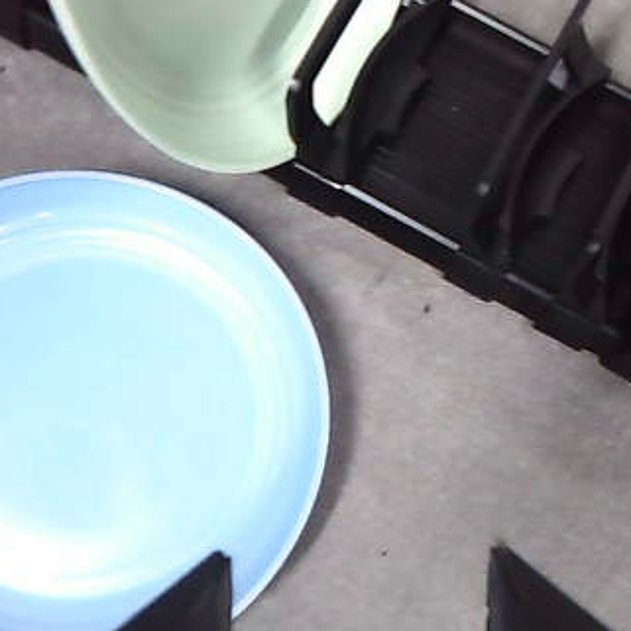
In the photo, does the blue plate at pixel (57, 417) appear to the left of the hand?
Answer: yes
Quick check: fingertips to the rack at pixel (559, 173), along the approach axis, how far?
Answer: 29.1 cm
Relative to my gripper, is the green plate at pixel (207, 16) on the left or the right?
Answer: left
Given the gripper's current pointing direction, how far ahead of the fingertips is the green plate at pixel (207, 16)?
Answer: 26.5 cm
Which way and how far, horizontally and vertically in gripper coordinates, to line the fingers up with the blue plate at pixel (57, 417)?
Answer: left by 12.3 cm, down by 7.8 cm
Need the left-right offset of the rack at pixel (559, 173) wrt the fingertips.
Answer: right by 8.9 cm
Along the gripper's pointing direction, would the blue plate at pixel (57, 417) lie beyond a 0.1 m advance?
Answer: yes
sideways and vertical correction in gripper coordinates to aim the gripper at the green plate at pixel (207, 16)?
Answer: left by 5.8 cm, up by 7.4 cm
